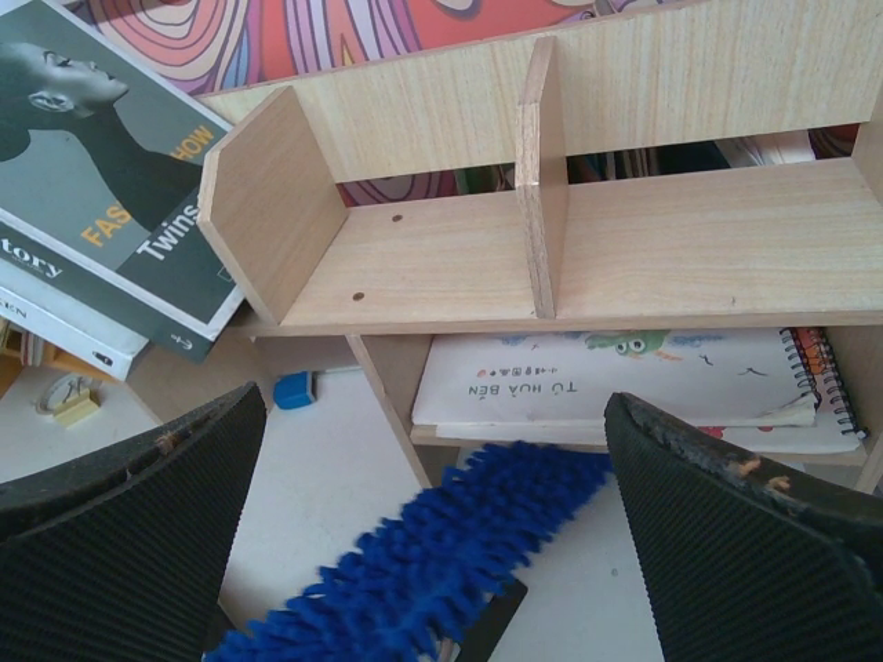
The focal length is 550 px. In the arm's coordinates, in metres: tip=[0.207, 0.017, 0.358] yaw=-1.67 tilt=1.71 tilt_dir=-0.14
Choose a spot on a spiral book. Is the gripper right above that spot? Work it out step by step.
Spiral book: pixel (544, 386)
Where the gripper would land: (500, 574)
Error right in the image ~ 0.031 m
Error up in the image ~ 0.190 m
Image right, in the arm's axes = (cos(yaw), sin(yaw)) = (cos(-1.67), sin(-1.67)) = (-0.099, -0.995)
Image up, in the arm's axes = (-sin(yaw), cos(yaw)) = (0.995, -0.099)
Move = error right * image right + error up * image up = 0.031 * (-0.099, -0.995) + 0.190 * (0.995, -0.099) = (0.186, -0.050) m
New position = tip + move = (0.207, 0.017) + (0.186, -0.050) = (0.393, -0.033) m
Length of the move = sqrt(0.186**2 + (-0.050)**2) = 0.193 m
Lined up (within 0.02 m)? 0.193 >= 0.02, so no
